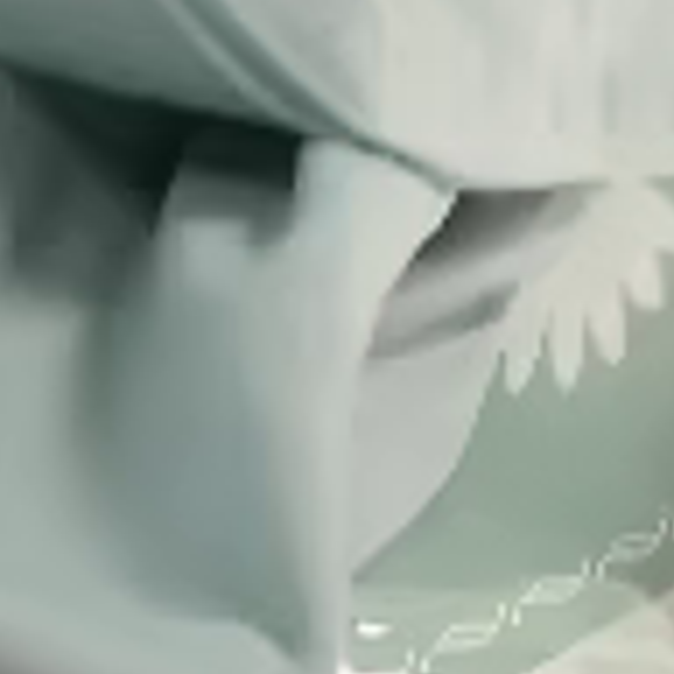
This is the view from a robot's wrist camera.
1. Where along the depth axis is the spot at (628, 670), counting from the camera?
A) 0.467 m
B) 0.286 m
A
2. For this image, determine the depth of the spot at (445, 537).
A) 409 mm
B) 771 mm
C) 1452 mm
A
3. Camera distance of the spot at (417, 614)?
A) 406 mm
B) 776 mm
A
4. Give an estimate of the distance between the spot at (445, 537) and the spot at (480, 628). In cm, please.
3.0 cm
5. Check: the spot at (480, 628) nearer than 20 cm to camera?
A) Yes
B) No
B
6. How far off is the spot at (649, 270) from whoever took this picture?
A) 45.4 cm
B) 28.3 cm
A
